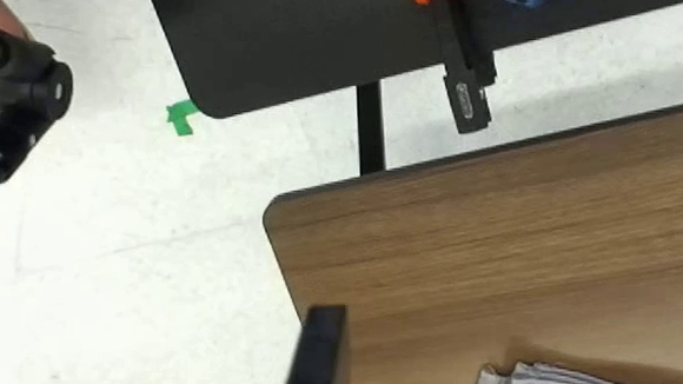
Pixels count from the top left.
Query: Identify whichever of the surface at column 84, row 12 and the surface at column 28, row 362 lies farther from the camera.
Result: The surface at column 28, row 362.
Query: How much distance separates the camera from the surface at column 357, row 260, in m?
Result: 0.63 metres.
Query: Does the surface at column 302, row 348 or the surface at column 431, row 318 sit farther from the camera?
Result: The surface at column 431, row 318.
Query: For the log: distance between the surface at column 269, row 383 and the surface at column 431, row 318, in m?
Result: 1.02 metres.
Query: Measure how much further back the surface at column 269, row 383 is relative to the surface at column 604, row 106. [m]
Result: 0.33 metres.
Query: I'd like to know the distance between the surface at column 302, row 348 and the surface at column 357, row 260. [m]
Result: 0.49 metres.
